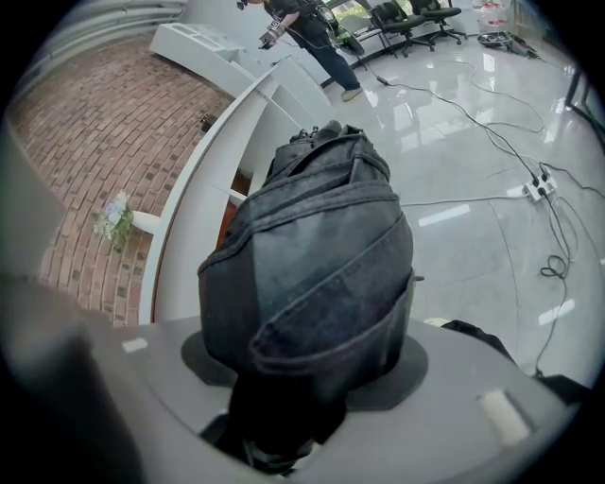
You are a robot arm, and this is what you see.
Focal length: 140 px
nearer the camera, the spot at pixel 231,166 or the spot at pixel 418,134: the spot at pixel 231,166
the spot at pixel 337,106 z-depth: 48.5 inches
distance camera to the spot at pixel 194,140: 27.7 inches
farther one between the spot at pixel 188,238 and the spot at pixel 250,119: the spot at pixel 250,119
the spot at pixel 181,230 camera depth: 5.9 inches
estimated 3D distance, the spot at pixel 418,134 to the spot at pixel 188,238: 41.3 inches
